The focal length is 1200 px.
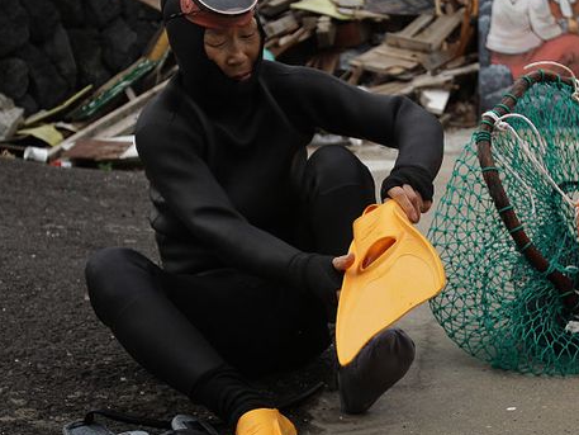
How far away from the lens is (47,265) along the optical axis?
5573 mm

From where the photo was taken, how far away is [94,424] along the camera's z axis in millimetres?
3463

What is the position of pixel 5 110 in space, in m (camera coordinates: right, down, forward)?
(-2.98, -1.12, 12.86)

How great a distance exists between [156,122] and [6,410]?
980 mm

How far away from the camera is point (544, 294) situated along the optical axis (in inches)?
160

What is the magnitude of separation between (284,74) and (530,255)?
1.03 metres

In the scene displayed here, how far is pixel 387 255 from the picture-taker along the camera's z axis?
3002mm

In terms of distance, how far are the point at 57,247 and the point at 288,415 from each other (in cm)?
277

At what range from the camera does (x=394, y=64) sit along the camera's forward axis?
13316 millimetres

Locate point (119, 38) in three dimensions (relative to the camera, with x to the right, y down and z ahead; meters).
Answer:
(-2.08, -2.20, 14.92)

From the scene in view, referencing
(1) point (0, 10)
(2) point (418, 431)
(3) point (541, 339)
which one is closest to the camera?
(2) point (418, 431)

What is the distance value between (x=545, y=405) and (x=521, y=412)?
99 mm

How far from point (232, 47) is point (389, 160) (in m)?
7.12

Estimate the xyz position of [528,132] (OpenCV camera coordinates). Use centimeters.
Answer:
(87, -31, 433)

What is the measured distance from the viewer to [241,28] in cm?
334

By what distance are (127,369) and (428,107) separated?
883 cm

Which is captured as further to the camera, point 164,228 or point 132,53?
point 132,53

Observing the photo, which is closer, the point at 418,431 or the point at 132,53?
the point at 418,431

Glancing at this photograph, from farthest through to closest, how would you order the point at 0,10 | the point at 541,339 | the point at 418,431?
the point at 0,10 → the point at 541,339 → the point at 418,431

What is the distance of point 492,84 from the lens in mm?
12702

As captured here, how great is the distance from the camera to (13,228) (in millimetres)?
6461

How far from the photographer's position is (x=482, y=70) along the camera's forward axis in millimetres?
12733

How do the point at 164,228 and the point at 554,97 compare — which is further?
the point at 554,97
